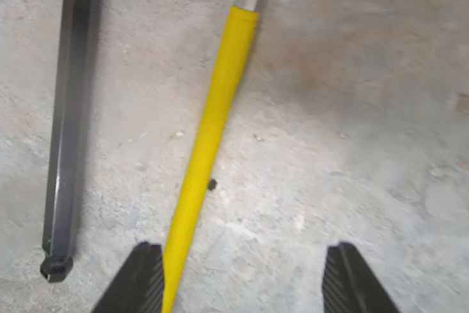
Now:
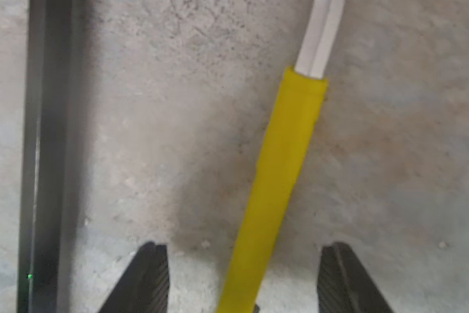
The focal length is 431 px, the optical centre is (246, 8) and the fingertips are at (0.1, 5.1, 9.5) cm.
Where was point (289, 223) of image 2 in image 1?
[237, 119]
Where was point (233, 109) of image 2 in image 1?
[199, 36]
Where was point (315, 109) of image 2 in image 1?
[248, 31]
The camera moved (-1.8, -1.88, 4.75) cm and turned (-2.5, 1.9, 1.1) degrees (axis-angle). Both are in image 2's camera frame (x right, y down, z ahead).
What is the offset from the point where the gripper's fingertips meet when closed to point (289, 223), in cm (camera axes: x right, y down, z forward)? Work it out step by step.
Same point in image 1: (237, 119)
Lens distortion: small
Without the rotation = (237, 119) rotated by (2.5, -1.9, -1.1) degrees = (225, 100)
Parallax in y = 100 - 223 = -123 px
Pixels from centre = 100 - 8 = 92 px
Depth = (focal length * move down - pixels from centre * move ahead) / parallax = (431 * (-1.88) - 92 * 4.75) / (-123) = (-810.28 - 437) / (-123) = -1247.28 / (-123) = 10.1 cm
Right of the camera: about 1.0 cm
Down from the camera: about 4.7 cm
Offset = (right, down, depth) - fingertips = (1.0, 4.7, 10.1) - (0.1, 5.1, 9.5) = (0.9, -0.4, 0.6) cm
If I closed now, would that point be between the fingertips? maybe
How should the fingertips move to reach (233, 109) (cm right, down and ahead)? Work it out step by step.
Same point in image 1: (199, 36)
Lens distortion: small
Without the rotation = (199, 36) rotated by (2.5, -1.9, -1.1) degrees = (185, 18)
Parallax in y = 18 - 109 = -91 px
Pixels from centre = 18 - 8 = 10 px
Depth = (focal length * move down - pixels from centre * move ahead) / parallax = (431 * (-1.88) - 10 * 4.75) / (-91) = (-810.28 - 47.5) / (-91) = -857.78 / (-91) = 9.4 cm
Right of the camera = (x - centre x) * depth / focal length = (233 - 246) * 9.4 / 431 = -0.3 cm
Down from the camera = (y - centre y) * depth / focal length = (109 - 8) * 9.4 / 431 = 2.2 cm
Offset = (right, down, depth) - fingertips = (-0.3, 2.2, 9.4) - (0.1, 5.1, 9.5) = (-0.4, -2.9, -0.1) cm
If I closed now, would that point be between the fingertips? no
